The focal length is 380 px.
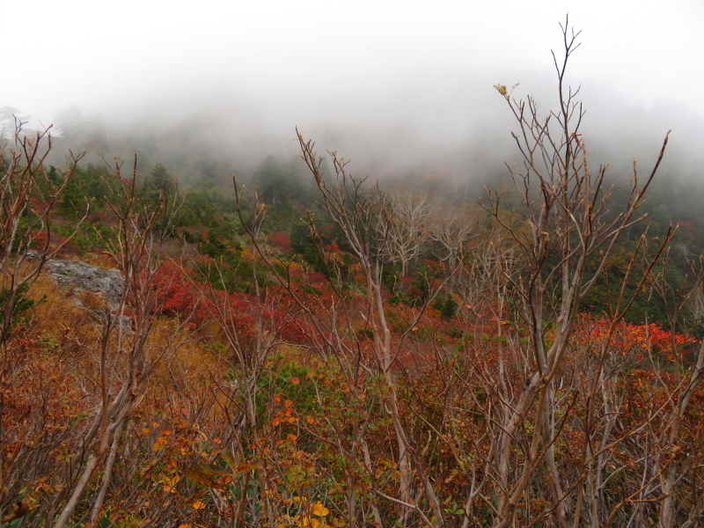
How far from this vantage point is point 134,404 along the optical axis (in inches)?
65.2

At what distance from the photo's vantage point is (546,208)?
1.37 meters

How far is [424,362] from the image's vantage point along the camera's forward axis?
4.84 m

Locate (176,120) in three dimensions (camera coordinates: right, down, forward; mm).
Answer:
(-23254, -19058, 49750)

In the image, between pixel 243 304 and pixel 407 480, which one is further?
pixel 243 304

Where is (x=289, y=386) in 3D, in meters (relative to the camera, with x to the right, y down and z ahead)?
(-0.77, 1.50, 4.57)

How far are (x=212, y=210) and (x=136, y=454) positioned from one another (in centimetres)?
2003

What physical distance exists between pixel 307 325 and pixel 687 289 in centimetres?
2219

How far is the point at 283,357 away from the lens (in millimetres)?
4730

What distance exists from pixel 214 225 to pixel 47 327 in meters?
10.7

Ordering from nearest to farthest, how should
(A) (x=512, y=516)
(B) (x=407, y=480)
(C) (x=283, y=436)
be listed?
(A) (x=512, y=516)
(B) (x=407, y=480)
(C) (x=283, y=436)

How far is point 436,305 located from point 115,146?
40580 millimetres

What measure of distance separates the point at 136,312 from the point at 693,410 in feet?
15.7

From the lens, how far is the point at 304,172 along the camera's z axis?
38.2 metres

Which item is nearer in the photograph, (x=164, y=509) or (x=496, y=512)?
(x=496, y=512)

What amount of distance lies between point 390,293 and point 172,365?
12.8 metres

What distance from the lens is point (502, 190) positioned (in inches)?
1409

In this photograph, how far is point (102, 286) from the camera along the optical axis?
9.18 metres

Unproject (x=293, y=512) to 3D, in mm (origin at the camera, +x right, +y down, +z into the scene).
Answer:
(-431, 1829, 2764)

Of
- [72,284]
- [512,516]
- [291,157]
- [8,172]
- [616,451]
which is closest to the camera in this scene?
[512,516]

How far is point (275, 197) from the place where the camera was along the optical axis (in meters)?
32.6

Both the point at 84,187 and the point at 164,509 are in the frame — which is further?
the point at 84,187

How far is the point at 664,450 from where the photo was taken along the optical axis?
167cm
